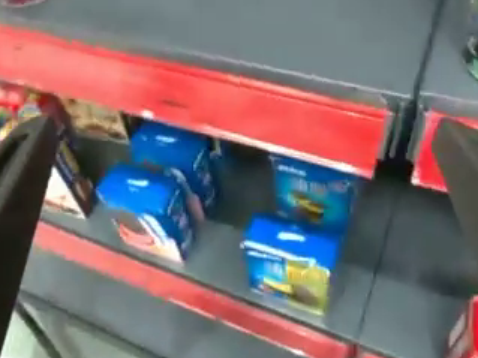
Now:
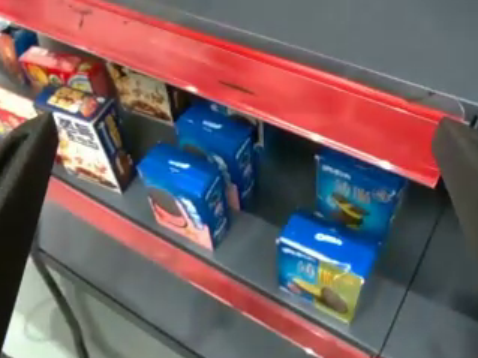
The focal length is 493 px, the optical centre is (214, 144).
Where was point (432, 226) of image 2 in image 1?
[390, 208]
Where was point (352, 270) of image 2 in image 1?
[317, 263]
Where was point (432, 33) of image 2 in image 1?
[351, 32]
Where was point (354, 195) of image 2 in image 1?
[311, 190]
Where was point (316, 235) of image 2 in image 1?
[279, 235]
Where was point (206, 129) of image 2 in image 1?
[160, 144]
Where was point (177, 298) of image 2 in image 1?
[157, 315]
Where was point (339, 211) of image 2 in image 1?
[300, 208]
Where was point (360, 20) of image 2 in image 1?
[284, 26]
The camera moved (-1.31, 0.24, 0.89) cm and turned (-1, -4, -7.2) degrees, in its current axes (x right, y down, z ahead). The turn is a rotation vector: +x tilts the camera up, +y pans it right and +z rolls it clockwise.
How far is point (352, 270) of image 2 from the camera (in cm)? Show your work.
Match in image 1: (317, 263)
Lens distortion: small
Corrected for the turn = (317, 263) rotated by (1, 4, 7.2) degrees = (337, 270)
Parallax in x = 337 − 352 = -15 px
Pixels from centre = 337 − 214 = 123 px
Depth = (focal length × move right − pixels from centre × move ahead) ÷ parallax = (493 × (-1.31) − 123 × 0.89) ÷ (-15) = (-645.83 − 109.47) ÷ (-15) = -755.3 ÷ (-15) = 50.4 cm
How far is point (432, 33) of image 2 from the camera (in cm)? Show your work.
Match in image 1: (351, 32)
Lens distortion: small
Corrected for the turn = (351, 32) rotated by (1, 4, 7.2) degrees = (403, 41)
Parallax in x = 403 − 432 = -29 px
Pixels from centre = 403 − 214 = 189 px
Depth = (focal length × move right − pixels from centre × move ahead) ÷ parallax = (493 × (-1.31) − 189 × 0.89) ÷ (-29) = (-645.83 − 168.21) ÷ (-29) = -814.04 ÷ (-29) = 28.1 cm
